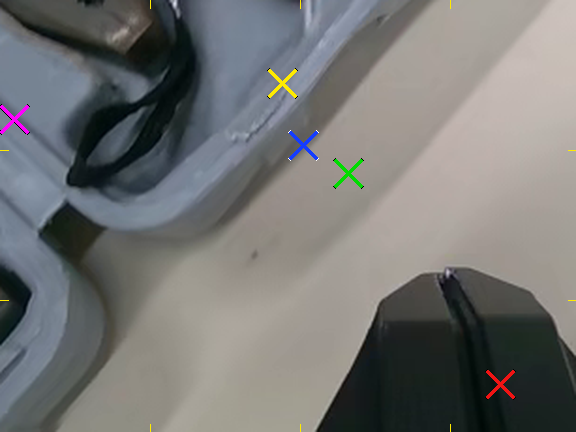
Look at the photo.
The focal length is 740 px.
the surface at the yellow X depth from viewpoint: 13.1 centimeters
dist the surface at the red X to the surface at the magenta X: 11.4 centimeters
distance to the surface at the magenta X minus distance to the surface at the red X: 8.3 centimeters
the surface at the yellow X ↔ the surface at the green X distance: 2.2 centimeters
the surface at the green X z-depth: 14.1 centimeters
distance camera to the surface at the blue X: 14.4 centimeters
